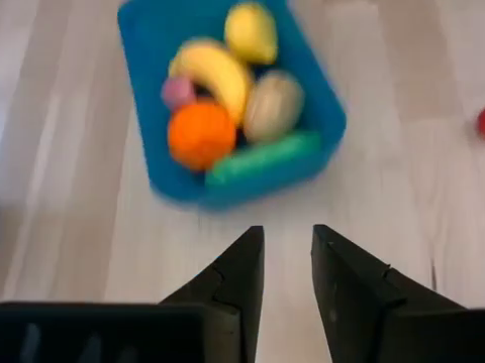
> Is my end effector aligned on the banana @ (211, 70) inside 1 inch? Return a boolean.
False
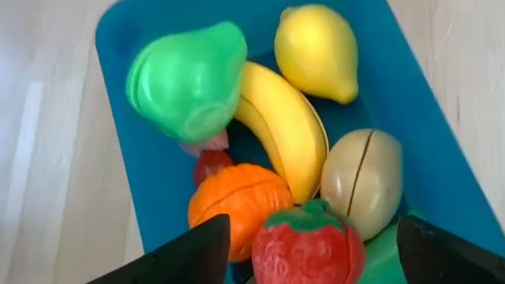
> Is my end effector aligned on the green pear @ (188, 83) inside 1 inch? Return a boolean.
False
